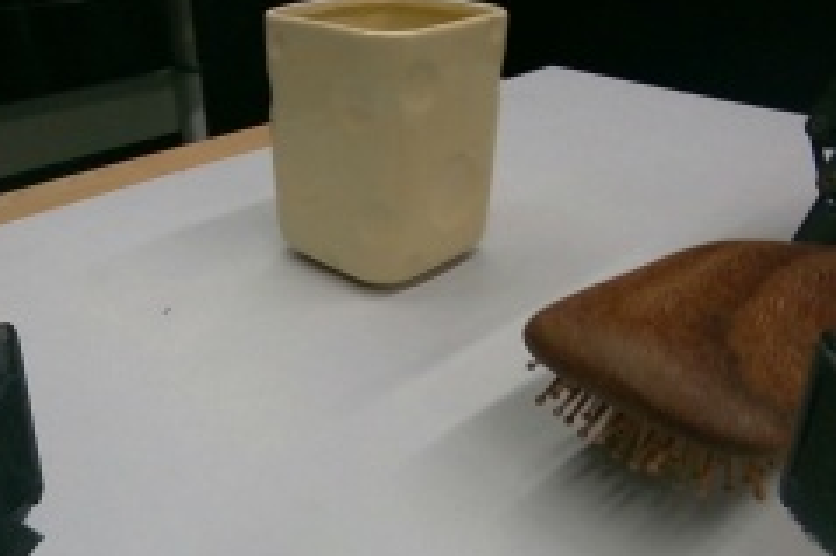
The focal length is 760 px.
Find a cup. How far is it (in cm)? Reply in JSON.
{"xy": [386, 57], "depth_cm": 28.1}
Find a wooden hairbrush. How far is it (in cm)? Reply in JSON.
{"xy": [673, 347], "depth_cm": 21.3}
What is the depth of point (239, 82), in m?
2.00
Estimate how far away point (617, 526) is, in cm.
22.7
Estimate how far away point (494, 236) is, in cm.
39.8
